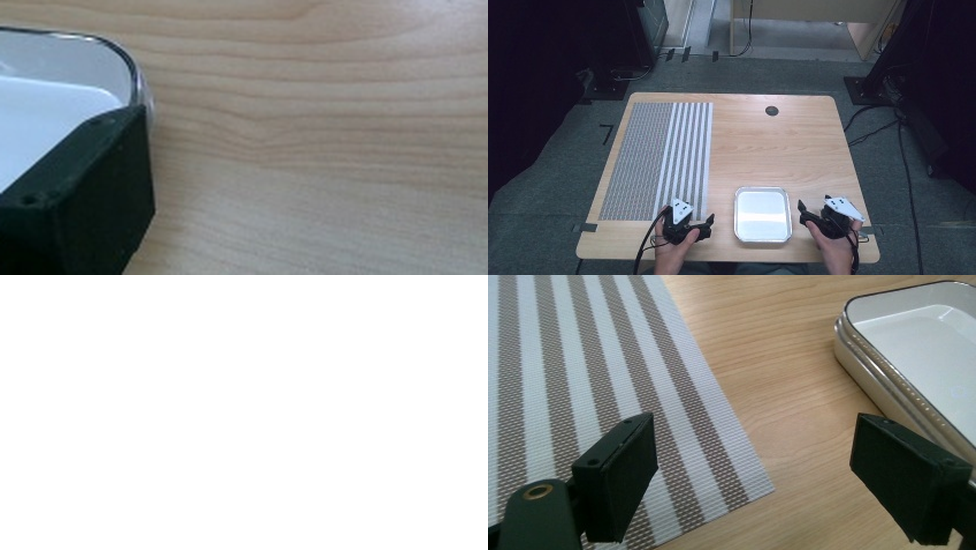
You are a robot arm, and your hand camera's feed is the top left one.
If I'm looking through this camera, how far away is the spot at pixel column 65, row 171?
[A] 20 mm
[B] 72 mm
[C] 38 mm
B

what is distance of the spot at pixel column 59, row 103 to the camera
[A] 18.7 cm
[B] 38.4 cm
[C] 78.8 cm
A

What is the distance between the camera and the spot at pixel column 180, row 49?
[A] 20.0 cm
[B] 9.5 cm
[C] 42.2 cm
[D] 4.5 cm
A

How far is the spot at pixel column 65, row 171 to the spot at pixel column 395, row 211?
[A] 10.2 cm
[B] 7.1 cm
A

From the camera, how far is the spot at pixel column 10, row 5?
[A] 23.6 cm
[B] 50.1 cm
A

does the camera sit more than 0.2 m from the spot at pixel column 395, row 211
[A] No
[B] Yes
A

